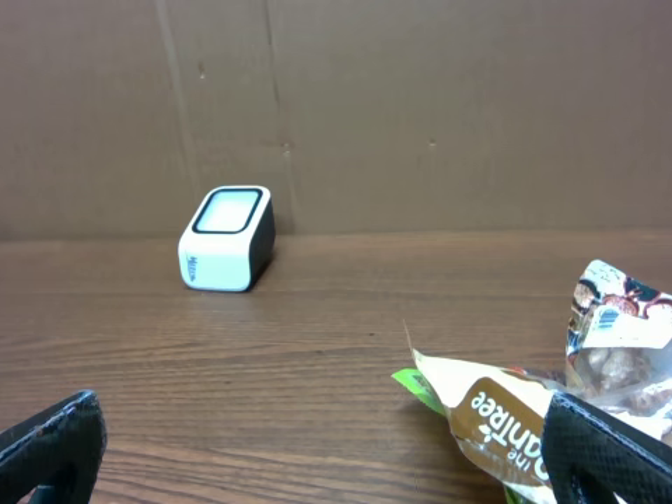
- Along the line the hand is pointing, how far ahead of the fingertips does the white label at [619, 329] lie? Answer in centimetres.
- 15.3 centimetres
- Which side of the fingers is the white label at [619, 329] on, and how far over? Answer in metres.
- right 0.176 metres
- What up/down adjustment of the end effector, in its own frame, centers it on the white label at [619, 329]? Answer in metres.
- down 0.083 metres
